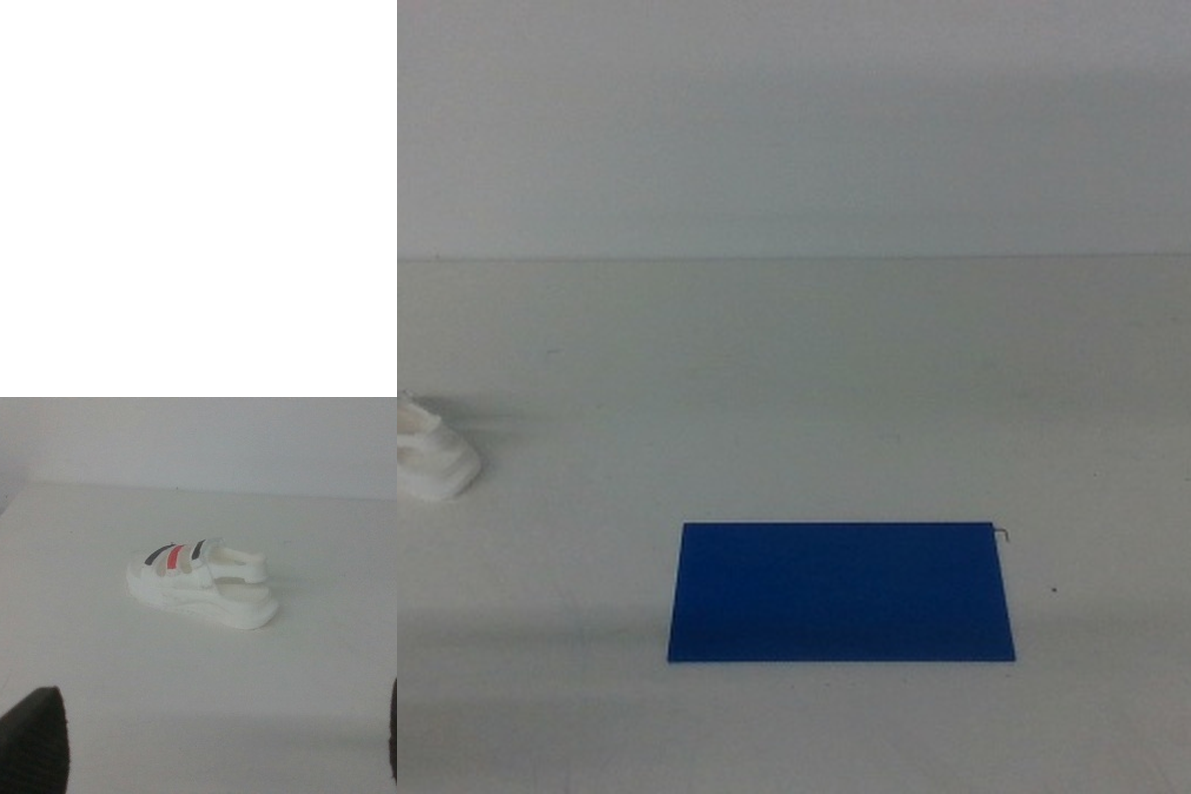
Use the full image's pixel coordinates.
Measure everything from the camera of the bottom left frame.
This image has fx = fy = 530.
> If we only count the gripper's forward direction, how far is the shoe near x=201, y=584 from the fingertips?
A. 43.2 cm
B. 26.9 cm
B. 26.9 cm
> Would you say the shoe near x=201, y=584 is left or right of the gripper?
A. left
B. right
A. left
